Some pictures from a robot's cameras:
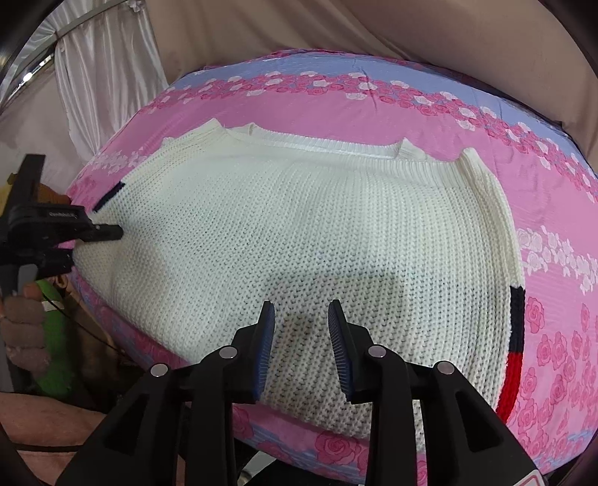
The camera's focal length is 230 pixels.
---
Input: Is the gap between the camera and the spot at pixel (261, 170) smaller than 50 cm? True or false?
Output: True.
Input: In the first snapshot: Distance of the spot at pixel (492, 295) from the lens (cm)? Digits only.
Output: 12.1
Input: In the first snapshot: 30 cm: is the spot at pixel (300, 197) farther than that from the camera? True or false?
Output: False.
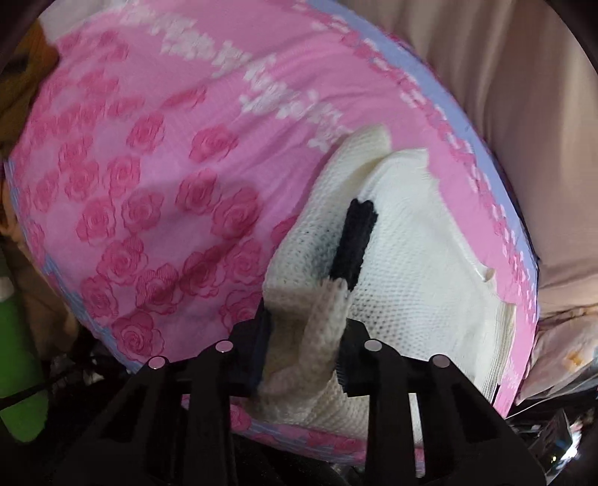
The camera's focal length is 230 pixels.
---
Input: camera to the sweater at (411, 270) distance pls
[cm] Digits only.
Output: 17.4
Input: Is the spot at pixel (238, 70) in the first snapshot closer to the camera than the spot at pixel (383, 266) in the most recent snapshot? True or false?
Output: False.
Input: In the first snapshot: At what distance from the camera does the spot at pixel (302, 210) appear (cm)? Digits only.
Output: 18.4
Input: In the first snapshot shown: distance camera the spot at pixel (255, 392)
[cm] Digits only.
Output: 6.5
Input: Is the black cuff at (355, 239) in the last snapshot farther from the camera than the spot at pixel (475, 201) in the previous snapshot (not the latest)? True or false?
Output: False.
